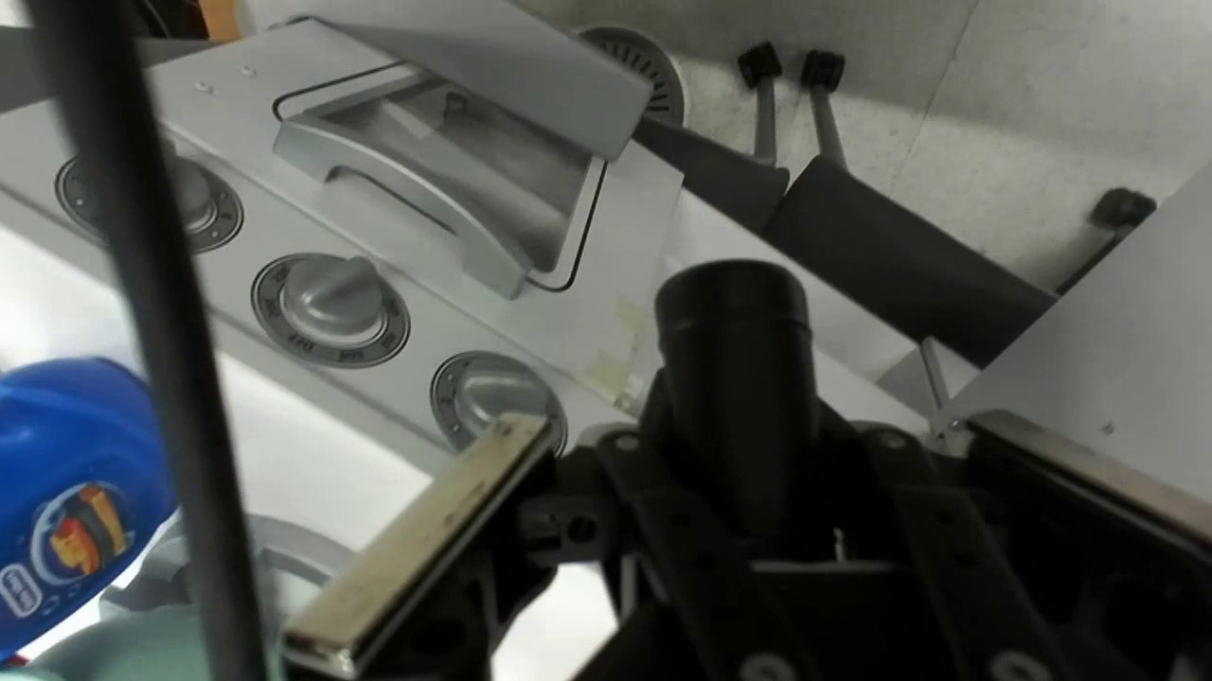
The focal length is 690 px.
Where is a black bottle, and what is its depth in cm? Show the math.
Pixel: (734, 351)
Opposite edges: (673, 419), (818, 403)
Span in pixels = sqrt((818 - 673)**2 + (419 - 403)**2) = 146 px
Real span ~ 2.8 cm
Depth = focal length * real span / span in pixels = 690 * 2.8 / 146 = 13.2 cm
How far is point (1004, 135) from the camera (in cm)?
99.2
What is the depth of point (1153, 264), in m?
0.380
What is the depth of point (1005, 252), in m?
1.078
